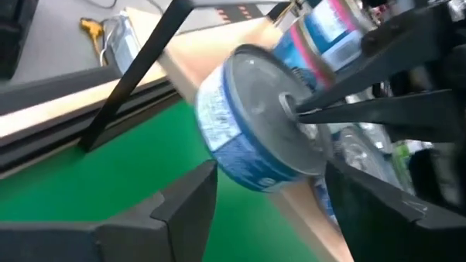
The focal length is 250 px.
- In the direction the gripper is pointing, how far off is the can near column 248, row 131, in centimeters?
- 1.4 centimeters.
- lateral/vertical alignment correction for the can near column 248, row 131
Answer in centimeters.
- 1.1 centimeters to the left, 1.2 centimeters up.
